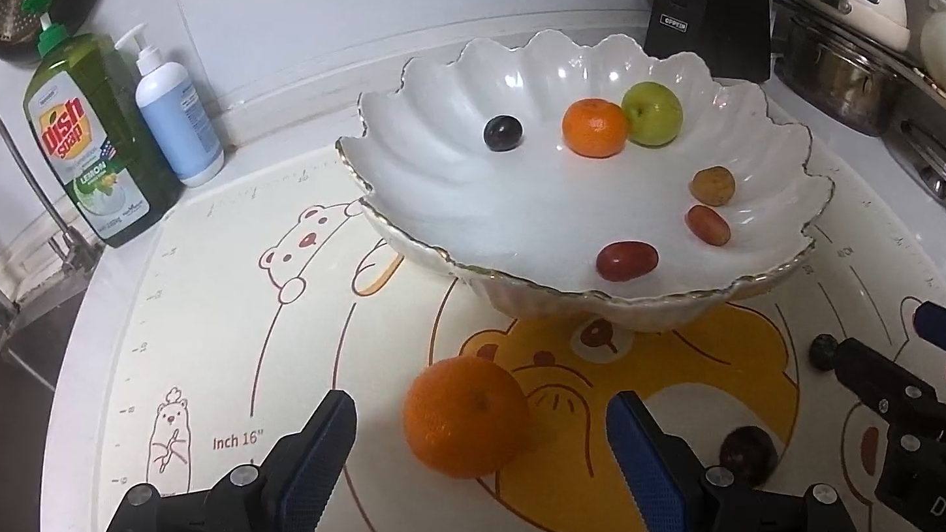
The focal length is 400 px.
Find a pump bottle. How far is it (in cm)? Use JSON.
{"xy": [175, 121], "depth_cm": 27.3}
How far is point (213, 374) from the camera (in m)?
0.194
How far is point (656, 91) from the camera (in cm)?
24.1
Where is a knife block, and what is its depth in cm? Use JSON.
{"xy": [707, 2], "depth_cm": 28.0}
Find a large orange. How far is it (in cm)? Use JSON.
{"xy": [465, 414], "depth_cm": 13.2}
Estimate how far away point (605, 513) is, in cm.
13.6
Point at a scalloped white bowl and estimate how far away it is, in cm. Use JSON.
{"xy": [418, 187], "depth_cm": 23.8}
